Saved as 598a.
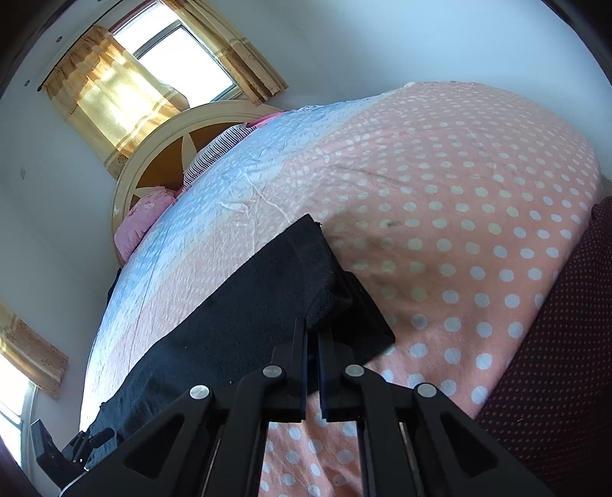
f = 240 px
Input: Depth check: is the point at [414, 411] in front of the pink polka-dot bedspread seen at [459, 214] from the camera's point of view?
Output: yes
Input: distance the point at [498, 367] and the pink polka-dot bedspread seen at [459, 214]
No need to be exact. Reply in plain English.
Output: Straight-line distance, the point at [498, 367] to the pink polka-dot bedspread seen at [459, 214]: 106 mm.
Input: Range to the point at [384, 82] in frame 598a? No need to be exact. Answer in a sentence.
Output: The point at [384, 82] in frame 598a lies at roughly 1184 mm from the camera.
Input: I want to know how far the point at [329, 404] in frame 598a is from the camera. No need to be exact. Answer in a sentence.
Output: Seen from the camera, the point at [329, 404] in frame 598a lies at a depth of 65 mm.
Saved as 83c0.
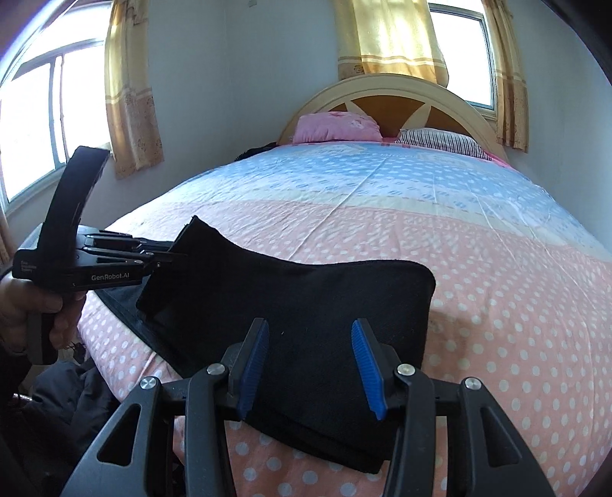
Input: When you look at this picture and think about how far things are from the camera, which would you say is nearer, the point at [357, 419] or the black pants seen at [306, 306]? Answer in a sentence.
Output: Between the black pants seen at [306, 306] and the point at [357, 419], the nearer to the camera turns out to be the point at [357, 419].
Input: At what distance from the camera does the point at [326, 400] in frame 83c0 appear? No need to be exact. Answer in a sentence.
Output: From the look of it, the point at [326, 400] in frame 83c0 is 119 mm from the camera.
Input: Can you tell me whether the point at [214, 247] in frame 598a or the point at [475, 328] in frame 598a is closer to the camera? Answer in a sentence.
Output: Between the point at [214, 247] in frame 598a and the point at [475, 328] in frame 598a, the one that comes first in depth is the point at [475, 328] in frame 598a.
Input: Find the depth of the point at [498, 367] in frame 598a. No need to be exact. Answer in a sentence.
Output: In camera coordinates, the point at [498, 367] in frame 598a has a depth of 82 mm.
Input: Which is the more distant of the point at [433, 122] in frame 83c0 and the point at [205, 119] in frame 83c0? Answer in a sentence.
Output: When the point at [433, 122] in frame 83c0 and the point at [205, 119] in frame 83c0 are compared by camera distance, the farther is the point at [205, 119] in frame 83c0.
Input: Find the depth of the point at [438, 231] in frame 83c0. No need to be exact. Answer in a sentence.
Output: The range from the camera to the point at [438, 231] in frame 83c0 is 320 mm.
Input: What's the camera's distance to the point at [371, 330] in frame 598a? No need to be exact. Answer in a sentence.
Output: The point at [371, 330] in frame 598a is at a depth of 124 mm.
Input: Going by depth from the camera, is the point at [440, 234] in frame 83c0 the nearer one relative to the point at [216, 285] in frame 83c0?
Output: no
